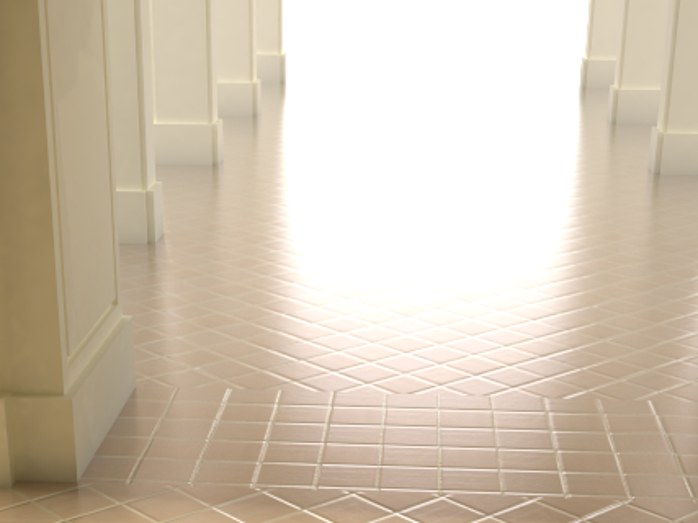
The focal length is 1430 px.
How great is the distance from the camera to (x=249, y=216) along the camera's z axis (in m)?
13.0

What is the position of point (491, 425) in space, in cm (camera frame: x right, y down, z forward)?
(77, 88, 767)

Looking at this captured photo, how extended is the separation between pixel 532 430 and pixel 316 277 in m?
3.57

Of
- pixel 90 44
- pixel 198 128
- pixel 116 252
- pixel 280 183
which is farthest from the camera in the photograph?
pixel 198 128

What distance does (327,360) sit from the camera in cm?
880

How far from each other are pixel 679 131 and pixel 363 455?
9.08 m

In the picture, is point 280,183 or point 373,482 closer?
point 373,482

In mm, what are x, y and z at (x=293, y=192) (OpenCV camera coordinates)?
(-541, -650, 14202)

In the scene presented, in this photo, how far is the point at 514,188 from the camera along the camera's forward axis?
14.5m

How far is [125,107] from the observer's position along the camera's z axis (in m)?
11.7

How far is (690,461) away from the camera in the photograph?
7185 mm

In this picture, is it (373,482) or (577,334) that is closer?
(373,482)

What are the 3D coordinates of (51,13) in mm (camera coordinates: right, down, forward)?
(-1315, -1072, 6586)

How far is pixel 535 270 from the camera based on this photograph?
1116 centimetres

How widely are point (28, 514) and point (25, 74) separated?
1.94m

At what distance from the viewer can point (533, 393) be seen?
27.0ft

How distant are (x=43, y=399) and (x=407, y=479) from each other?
178cm

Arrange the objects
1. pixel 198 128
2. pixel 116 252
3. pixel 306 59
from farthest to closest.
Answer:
pixel 306 59 → pixel 198 128 → pixel 116 252

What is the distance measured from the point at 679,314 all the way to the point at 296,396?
10.4ft

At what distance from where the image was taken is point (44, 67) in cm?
646

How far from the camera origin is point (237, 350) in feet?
29.5

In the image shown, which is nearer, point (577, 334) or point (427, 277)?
point (577, 334)

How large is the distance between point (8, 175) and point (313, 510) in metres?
2.03
